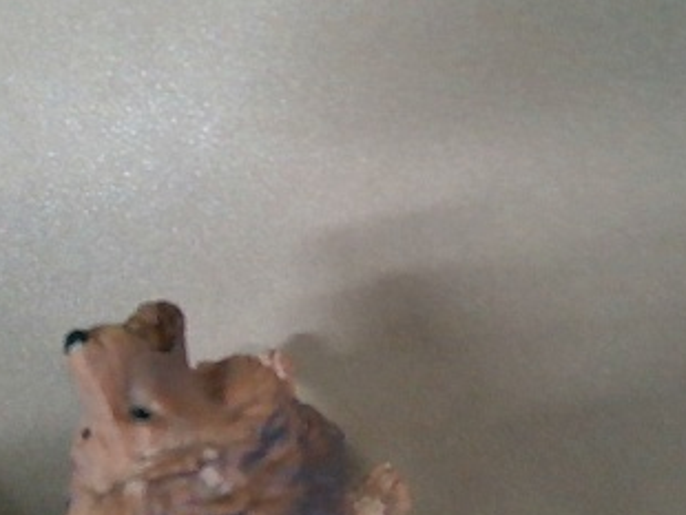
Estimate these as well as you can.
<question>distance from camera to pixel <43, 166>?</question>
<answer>6.8 inches</answer>
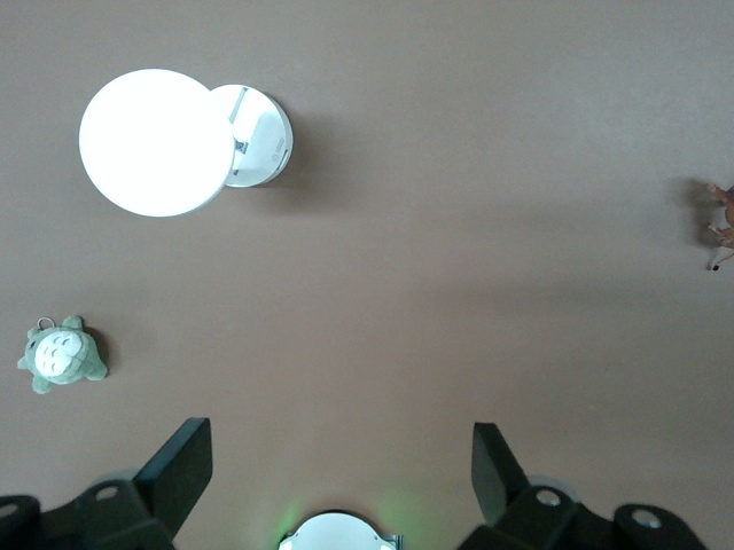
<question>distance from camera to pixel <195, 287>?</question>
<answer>24.2 inches</answer>
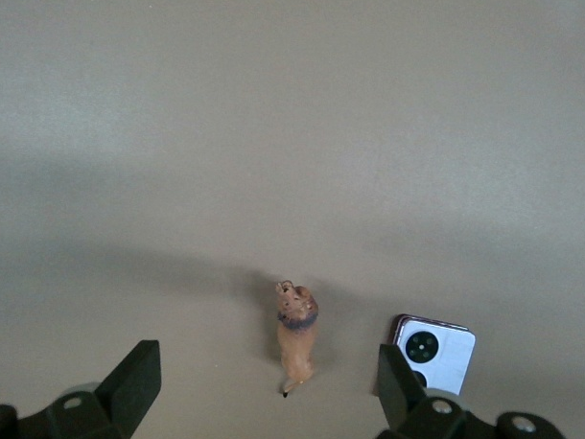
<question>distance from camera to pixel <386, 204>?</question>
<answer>13.4 inches</answer>
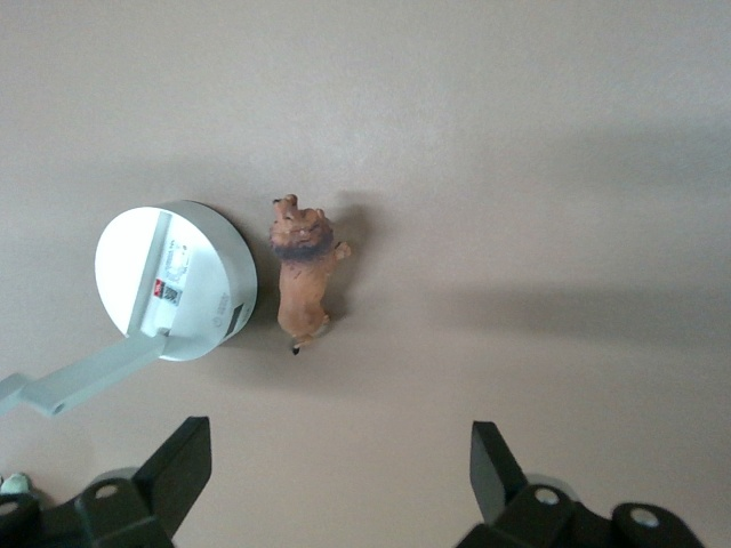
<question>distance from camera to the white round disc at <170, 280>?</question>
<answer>12.9 inches</answer>
